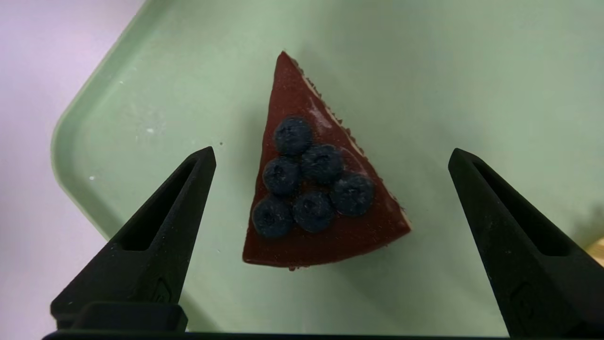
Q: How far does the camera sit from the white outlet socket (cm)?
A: The camera can't see the white outlet socket from here.
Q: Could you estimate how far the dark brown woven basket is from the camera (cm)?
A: I don't see any dark brown woven basket in this image.
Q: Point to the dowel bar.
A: I'd need a view that shows the dowel bar, and this one doesn't.
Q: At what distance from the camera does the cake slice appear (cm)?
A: about 11.8 cm
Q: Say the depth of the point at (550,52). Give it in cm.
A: about 14.6 cm
